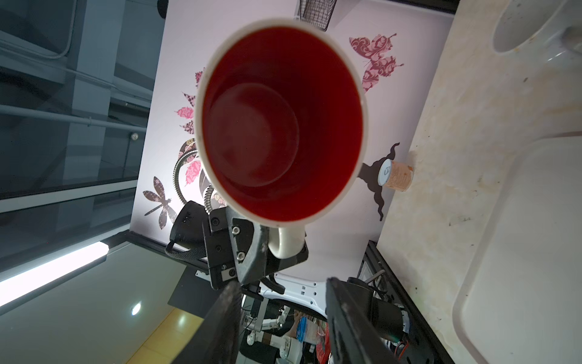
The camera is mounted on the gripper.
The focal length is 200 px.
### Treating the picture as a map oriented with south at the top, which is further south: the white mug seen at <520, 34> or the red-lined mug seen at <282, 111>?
The white mug

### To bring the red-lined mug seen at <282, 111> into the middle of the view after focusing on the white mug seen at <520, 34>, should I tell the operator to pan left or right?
Left

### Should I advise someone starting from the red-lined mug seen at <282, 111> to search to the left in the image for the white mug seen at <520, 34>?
No

